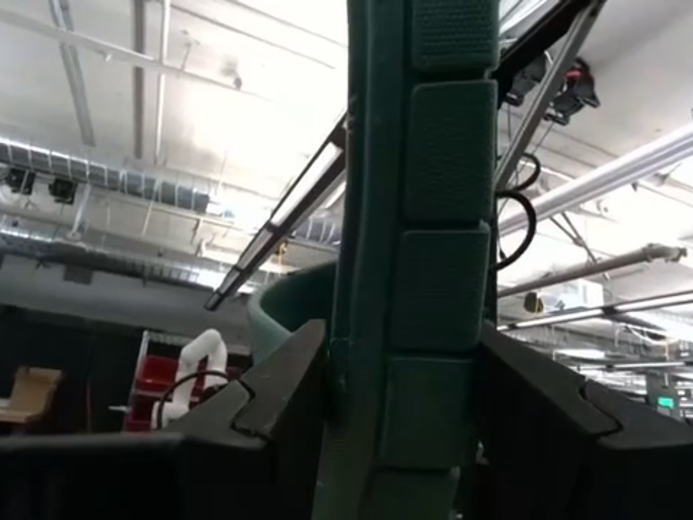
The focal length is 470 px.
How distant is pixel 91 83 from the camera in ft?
11.001

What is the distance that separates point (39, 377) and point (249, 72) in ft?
11.029

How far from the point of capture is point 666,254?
3.350m

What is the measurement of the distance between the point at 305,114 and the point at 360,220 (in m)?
3.318

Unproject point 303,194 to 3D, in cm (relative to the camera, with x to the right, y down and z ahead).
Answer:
(-24.0, -37.2, 266.1)

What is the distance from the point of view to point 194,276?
5.336m

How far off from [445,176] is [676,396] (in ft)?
19.490

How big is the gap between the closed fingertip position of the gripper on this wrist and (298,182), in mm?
2566

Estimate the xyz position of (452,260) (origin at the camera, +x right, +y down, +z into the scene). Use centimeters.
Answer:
(2.0, 0.0, 8.6)

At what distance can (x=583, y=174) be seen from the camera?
3369mm

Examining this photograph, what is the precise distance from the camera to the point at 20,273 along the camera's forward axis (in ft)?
15.988

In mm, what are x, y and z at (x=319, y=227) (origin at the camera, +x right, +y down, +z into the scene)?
(-264, -323, 4684)

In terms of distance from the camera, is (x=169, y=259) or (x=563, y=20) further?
(x=169, y=259)

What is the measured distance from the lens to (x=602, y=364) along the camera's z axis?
4.947 meters

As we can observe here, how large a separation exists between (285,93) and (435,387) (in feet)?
10.645

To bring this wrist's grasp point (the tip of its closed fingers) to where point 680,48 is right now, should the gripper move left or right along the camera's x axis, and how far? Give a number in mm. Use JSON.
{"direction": "right", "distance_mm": 1660}

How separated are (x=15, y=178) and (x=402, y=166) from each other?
17.272ft

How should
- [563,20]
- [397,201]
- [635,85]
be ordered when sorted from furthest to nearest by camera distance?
[635,85] > [563,20] > [397,201]

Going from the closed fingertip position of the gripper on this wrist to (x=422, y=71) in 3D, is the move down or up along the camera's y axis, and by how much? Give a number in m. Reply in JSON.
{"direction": "up", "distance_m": 0.054}

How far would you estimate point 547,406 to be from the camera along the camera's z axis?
67 millimetres

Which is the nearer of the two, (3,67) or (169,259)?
(3,67)

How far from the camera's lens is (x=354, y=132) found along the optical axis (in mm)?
87

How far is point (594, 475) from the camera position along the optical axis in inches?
2.23

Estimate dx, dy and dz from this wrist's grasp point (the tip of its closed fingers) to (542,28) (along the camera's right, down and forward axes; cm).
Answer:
(27.9, -36.5, 57.9)

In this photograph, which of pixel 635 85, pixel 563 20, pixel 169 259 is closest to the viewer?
pixel 563 20

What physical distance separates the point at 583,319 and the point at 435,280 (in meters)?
5.433

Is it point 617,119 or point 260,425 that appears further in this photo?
point 617,119
